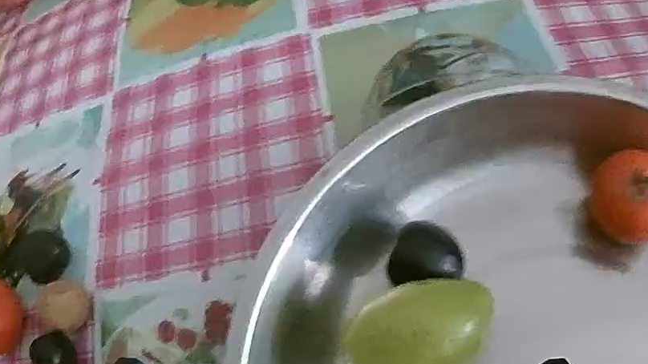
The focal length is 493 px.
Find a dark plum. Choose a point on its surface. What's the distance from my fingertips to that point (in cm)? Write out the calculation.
Where the fingertips would meet: at (342, 363), depth ≈ 12.9 cm
Dark plum: at (424, 252), depth ≈ 17.0 cm
Forward = object depth - fingertip depth = 17.0 - 12.9 = 4.1 cm
Right of the fingertips ≈ 2.8 cm
Down from the fingertips ≈ -2.8 cm
Distance = sqrt(forward^2 + right^2 + down^2) = sqrt(4.1^2 + 2.8^2 + (-2.8)^2) = 5.7 cm
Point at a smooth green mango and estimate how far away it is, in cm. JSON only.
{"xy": [419, 338], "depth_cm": 14.5}
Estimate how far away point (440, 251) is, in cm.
16.9
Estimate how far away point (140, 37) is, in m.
0.273
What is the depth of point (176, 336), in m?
0.196
